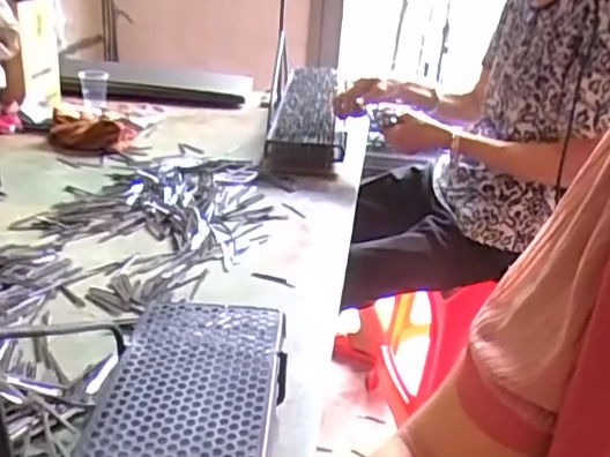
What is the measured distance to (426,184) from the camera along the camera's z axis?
4.613 feet

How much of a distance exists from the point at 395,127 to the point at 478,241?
0.841 feet

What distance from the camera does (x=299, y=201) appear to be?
3.814 ft

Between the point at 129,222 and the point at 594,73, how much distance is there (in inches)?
29.92

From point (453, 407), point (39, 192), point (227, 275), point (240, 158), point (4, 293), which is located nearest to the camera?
point (453, 407)

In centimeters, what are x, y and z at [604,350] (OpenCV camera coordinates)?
(11.8, 4.8, 25.5)

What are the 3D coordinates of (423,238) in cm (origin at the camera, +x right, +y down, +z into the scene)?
(21.6, 1.8, 118.7)

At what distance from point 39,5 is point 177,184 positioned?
0.84 metres

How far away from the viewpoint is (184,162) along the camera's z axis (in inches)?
51.95

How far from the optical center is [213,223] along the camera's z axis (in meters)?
1.06

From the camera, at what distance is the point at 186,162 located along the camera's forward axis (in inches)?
52.15

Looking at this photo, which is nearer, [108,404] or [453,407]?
[453,407]

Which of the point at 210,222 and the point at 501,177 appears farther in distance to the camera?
the point at 501,177

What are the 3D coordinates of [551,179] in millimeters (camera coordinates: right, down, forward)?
(431, -86, 1137)

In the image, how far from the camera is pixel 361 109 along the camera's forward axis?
52.83 inches

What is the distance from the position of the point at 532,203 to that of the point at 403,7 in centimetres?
188.4

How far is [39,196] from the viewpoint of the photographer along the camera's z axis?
1128mm

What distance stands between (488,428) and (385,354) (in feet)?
4.21

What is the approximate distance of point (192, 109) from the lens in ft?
5.47

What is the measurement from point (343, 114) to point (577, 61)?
0.46m

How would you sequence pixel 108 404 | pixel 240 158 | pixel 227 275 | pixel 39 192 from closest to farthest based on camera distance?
pixel 108 404
pixel 227 275
pixel 39 192
pixel 240 158

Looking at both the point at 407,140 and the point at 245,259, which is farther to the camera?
the point at 407,140

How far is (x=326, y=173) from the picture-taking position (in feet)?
4.06
